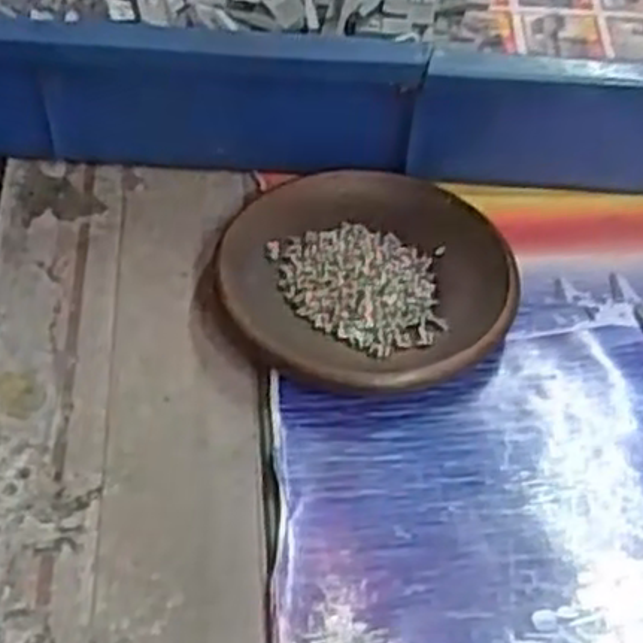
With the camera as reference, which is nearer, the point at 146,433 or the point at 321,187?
the point at 146,433

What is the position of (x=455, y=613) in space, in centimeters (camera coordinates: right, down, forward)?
(4.2, 9.1, 33.4)

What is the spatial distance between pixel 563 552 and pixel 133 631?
13.9 centimetres

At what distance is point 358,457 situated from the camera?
37.3 centimetres

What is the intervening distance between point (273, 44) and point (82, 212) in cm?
11.4

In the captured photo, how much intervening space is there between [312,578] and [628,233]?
211 mm

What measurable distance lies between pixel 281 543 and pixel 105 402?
87 mm

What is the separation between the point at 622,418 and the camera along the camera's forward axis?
1.273ft

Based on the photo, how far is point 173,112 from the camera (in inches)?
17.05

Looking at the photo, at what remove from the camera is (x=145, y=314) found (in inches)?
16.42

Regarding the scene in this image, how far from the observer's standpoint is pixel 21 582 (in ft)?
1.11

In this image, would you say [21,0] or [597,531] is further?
[21,0]

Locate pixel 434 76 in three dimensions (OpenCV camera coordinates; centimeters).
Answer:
(4.3, -9.4, 40.6)

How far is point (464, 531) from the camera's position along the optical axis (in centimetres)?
35.5

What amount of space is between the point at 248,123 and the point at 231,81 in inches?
1.04

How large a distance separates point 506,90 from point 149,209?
15.8 centimetres

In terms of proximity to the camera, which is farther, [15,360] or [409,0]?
[409,0]

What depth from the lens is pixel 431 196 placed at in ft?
1.44

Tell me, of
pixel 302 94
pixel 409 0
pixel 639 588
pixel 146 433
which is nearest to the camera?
pixel 639 588

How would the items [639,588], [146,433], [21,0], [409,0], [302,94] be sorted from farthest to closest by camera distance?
1. [409,0]
2. [21,0]
3. [302,94]
4. [146,433]
5. [639,588]

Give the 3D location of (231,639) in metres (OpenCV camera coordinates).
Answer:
(-0.027, 0.096, 0.328)

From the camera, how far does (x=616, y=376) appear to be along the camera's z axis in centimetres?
40.2

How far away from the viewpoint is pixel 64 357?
15.75 inches
